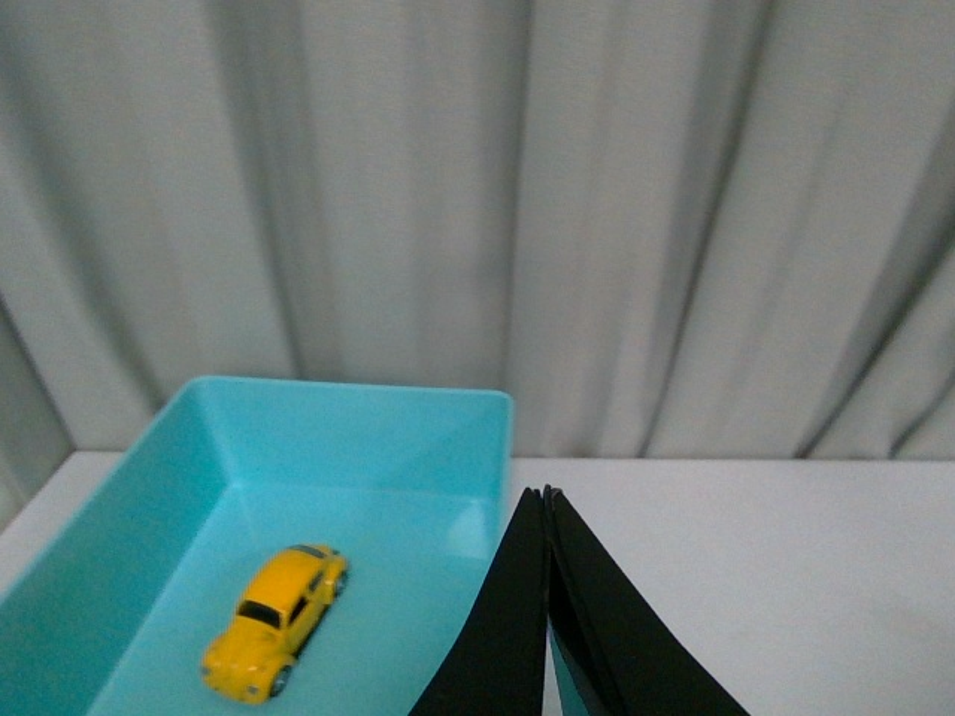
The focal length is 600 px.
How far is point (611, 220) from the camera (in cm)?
39.1
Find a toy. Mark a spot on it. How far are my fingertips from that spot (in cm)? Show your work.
Where the fingertips would meet: pixel (529, 492), depth ≈ 10.2 cm
Toy: pixel (249, 660), depth ≈ 33.5 cm
Forward = object depth - fingertip depth = 33.5 - 10.2 = 23.3 cm
Right of the fingertips ≈ -13.8 cm
Down from the fingertips ≈ 14.5 cm
Total distance = √(forward² + right² + down²) = √(23.3² + (-13.8)² + 14.5²) = 30.7 cm
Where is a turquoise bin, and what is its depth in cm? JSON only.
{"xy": [249, 469], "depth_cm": 48.0}
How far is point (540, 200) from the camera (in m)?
0.378
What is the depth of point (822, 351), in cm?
43.9
